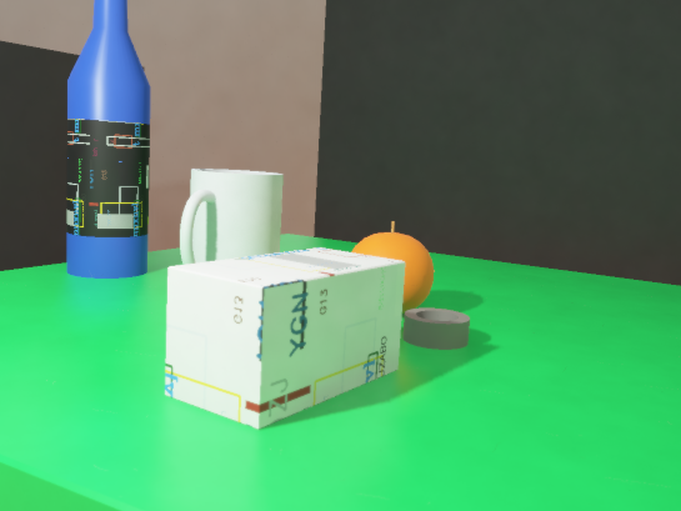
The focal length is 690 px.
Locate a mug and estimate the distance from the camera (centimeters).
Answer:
(231, 215), 58.1 centimeters

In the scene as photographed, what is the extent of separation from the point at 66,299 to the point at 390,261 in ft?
1.00

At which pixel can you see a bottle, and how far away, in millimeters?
[108,141], 659 millimeters

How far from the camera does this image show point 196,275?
35.5cm

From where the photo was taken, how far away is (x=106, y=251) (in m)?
0.67

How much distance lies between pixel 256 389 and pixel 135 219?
15.64 inches

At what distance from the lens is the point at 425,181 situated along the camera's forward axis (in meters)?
1.08

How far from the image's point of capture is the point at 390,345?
16.87 inches

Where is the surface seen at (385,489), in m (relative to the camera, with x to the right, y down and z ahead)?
(0.019, 0.096, 0.285)

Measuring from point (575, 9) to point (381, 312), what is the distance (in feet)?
2.33

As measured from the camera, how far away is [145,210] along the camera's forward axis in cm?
70.0

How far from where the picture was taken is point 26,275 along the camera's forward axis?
0.67 meters

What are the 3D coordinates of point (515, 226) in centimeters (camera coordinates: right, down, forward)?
(26.0, -4.3, 101.1)

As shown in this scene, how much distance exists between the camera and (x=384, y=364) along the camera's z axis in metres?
0.43

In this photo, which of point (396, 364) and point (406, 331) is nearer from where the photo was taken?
point (396, 364)

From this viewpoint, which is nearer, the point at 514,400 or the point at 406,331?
the point at 514,400

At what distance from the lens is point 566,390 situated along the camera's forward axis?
418 mm

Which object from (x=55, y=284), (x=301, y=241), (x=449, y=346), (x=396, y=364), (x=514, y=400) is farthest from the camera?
(x=301, y=241)

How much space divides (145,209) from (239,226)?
0.16 meters

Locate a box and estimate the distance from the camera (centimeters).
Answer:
[280, 330], 34.1 centimeters
